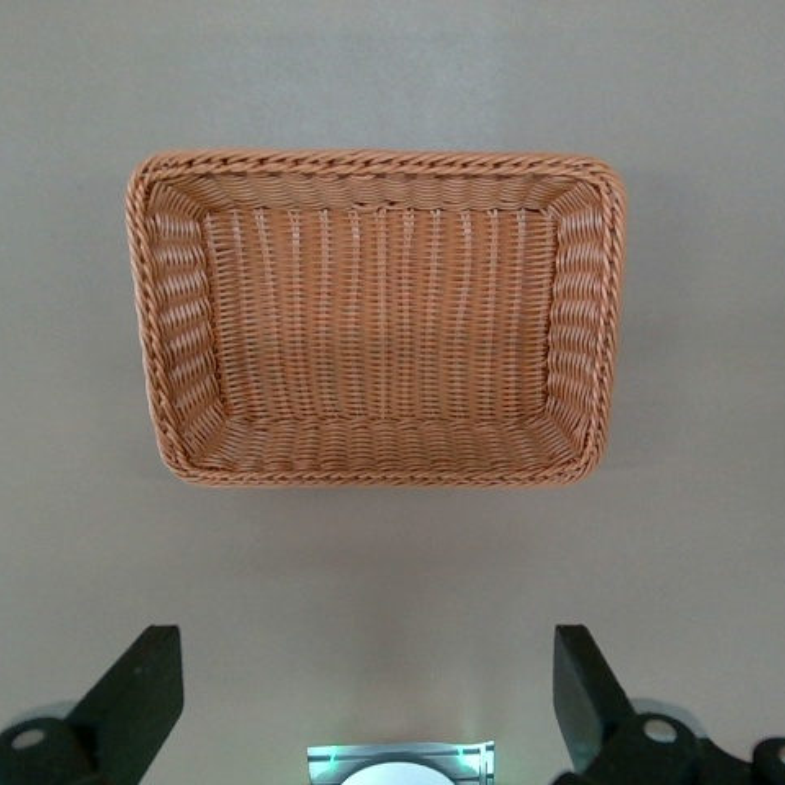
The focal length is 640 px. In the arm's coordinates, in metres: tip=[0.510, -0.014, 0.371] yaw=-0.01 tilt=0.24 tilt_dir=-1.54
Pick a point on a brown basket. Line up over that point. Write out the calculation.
Brown basket: pixel (373, 319)
Going straight down, the gripper lands at: (391, 328)
Offset right in the image ≈ -0.014 m
Offset up in the image ≈ 0.007 m
Image right, in the arm's axes = (cos(yaw), sin(yaw)) = (cos(-0.01), sin(-0.01)) = (1.000, -0.010)
Image up, in the arm's axes = (-sin(yaw), cos(yaw)) = (0.010, 1.000)
Move = offset right × image right + offset up × image up = -0.014 × (1.000, -0.010) + 0.007 × (0.010, 1.000) = (-0.014, 0.007) m
New position = tip + move = (0.510, -0.014) + (-0.014, 0.007) = (0.496, -0.007) m
Distance to move = √((-0.014)² + 0.007²) = 0.016 m
Lined up to begin with (within 0.02 m)? 0.016 < 0.02, so yes
